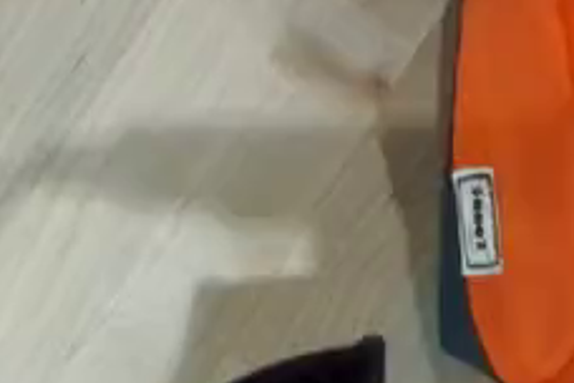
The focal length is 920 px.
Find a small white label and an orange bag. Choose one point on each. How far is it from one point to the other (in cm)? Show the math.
Small white label: at (474, 180), depth ≈ 32.6 cm
Orange bag: at (562, 205), depth ≈ 29.7 cm
Difference across the image ≈ 2.9 cm
Depth difference = 32.6 - 29.7 = 2.9 cm
Straight-line distance = √(difference across the image² + depth difference²) = √(2.9² + 2.9²) = 4.1 cm
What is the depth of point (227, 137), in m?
0.35
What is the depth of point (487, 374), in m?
0.37
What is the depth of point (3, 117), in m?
0.34
